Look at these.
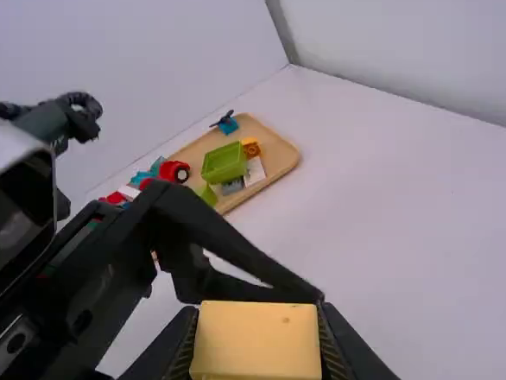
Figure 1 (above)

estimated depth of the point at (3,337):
0.103 metres
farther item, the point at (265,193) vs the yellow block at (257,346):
the point at (265,193)
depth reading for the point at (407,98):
0.544 metres
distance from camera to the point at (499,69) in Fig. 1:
0.376 metres
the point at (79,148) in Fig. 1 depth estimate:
0.740 metres
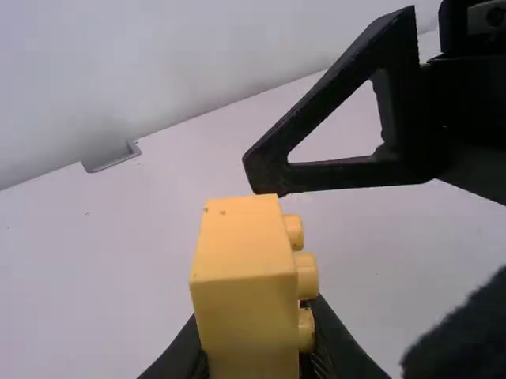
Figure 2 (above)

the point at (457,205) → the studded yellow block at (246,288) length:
0.377 metres
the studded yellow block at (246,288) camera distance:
0.053 metres
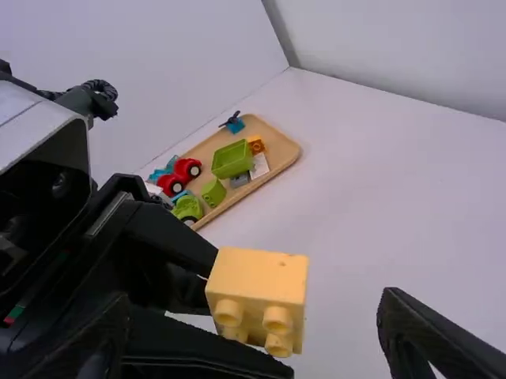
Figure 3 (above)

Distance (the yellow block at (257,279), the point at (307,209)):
0.315 metres
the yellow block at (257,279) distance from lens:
0.103 metres
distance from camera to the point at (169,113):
0.770 metres
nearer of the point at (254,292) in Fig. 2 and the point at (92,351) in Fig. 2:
the point at (254,292) in Fig. 2
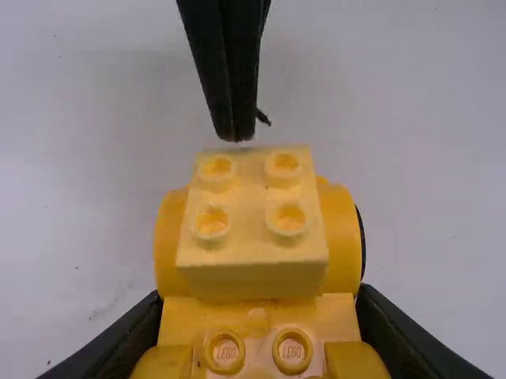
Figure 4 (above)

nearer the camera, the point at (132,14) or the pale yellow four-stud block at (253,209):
the pale yellow four-stud block at (253,209)
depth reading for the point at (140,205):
0.126 metres
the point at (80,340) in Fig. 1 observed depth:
0.116 metres
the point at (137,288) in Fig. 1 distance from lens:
0.149 metres
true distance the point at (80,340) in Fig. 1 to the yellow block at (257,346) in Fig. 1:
0.071 metres
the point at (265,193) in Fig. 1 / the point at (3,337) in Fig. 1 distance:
0.394 metres
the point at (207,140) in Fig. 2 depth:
0.408 metres
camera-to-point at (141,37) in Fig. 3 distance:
0.673 metres
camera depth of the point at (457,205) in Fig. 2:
0.352 metres
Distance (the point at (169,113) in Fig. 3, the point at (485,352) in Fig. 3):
0.790 metres
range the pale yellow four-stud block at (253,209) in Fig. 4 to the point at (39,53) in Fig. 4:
0.202 metres
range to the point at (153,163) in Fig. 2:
0.373 metres
